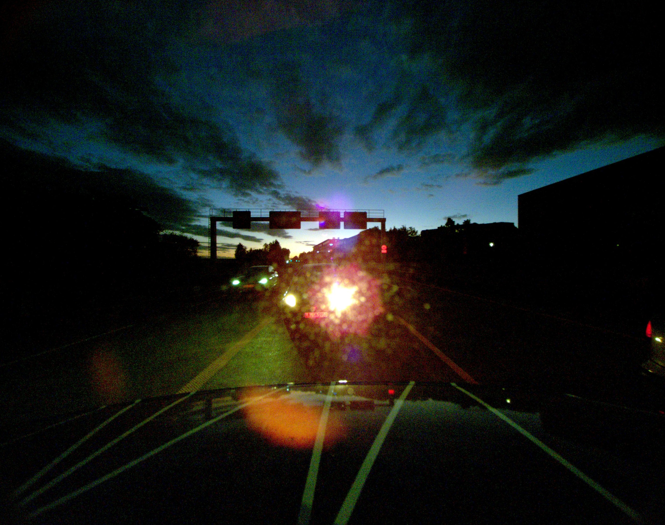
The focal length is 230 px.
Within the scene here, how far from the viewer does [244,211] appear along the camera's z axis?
2987 cm

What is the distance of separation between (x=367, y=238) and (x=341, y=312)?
74.2 metres

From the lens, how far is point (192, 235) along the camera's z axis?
26556 mm

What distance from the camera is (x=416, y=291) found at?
1145cm

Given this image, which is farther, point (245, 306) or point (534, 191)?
point (534, 191)

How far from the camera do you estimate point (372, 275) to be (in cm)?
2316

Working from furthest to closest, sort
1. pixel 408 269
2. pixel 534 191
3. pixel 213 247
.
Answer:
1. pixel 534 191
2. pixel 213 247
3. pixel 408 269

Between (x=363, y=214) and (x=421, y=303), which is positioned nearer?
(x=421, y=303)

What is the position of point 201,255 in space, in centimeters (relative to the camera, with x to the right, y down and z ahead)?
(-1611, -110, 2832)

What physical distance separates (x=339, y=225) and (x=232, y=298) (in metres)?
20.8

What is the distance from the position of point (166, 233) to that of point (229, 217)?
22.8ft

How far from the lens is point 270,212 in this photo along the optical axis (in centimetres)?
2993

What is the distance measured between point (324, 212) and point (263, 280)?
1975 cm

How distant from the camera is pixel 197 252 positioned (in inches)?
1155

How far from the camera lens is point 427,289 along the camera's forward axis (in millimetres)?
12098

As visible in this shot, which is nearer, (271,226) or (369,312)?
(369,312)

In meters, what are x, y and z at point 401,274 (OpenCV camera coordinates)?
(6.19, 0.85, 21.44)

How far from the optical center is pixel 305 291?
5863mm

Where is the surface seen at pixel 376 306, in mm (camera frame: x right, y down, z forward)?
(1551, 1481, 8417)

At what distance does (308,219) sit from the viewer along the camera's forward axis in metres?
29.2

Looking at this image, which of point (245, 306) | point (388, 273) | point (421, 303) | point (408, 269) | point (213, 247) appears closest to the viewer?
point (421, 303)

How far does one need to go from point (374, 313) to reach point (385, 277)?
13.2 m

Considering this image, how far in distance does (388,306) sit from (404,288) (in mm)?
5128
